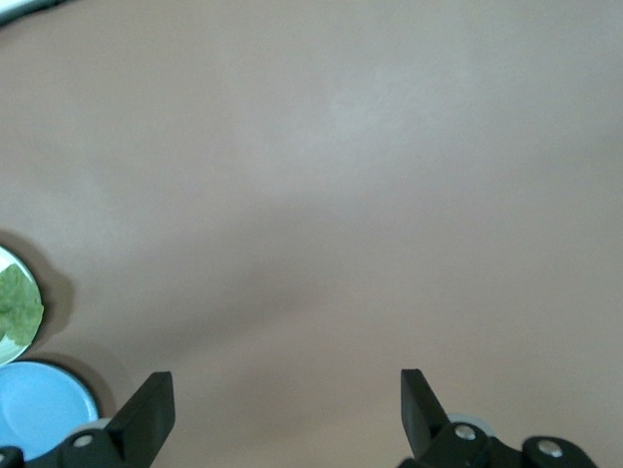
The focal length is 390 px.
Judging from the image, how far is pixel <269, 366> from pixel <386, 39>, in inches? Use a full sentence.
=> The segment joining pixel <269, 366> and pixel <386, 39> has a length of 20.0 inches.
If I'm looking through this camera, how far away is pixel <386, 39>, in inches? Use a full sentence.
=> Pixel <386, 39> sits 20.7 inches from the camera.
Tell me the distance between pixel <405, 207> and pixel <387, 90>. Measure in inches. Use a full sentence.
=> The segment joining pixel <405, 207> and pixel <387, 90> has a length of 6.5 inches.
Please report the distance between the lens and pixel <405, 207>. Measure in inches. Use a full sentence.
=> Pixel <405, 207> sits 22.1 inches from the camera.
